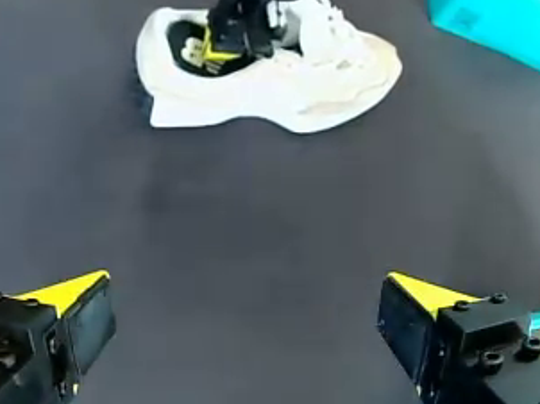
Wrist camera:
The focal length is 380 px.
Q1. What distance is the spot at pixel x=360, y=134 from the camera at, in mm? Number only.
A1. 419

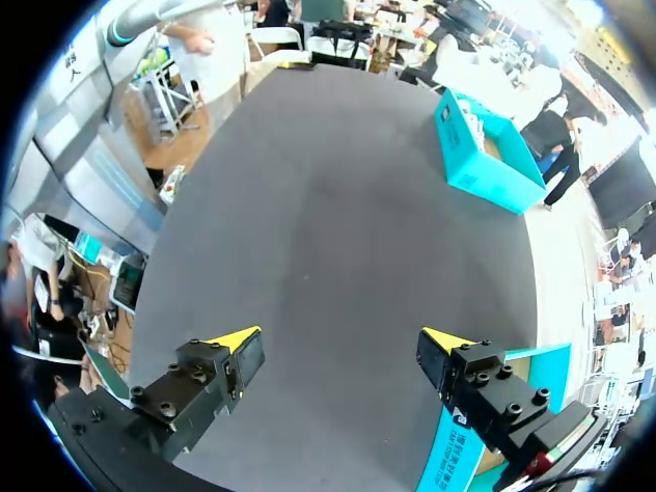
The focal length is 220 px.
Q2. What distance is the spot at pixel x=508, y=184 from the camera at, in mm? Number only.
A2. 405

